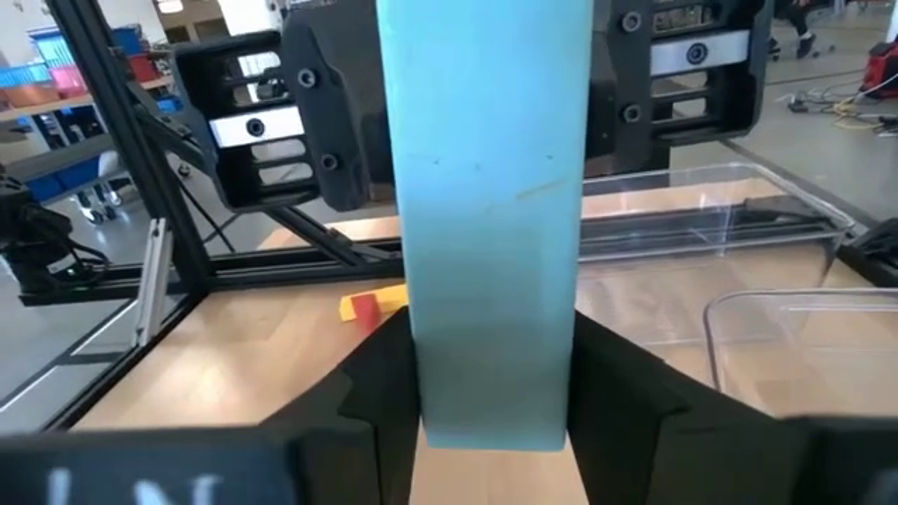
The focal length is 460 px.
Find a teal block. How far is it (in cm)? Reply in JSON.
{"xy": [484, 58], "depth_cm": 6.7}
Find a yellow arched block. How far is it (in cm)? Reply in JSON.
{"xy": [390, 295], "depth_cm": 48.0}
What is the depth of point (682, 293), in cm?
38.1
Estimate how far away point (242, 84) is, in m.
0.147
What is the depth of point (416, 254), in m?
0.079
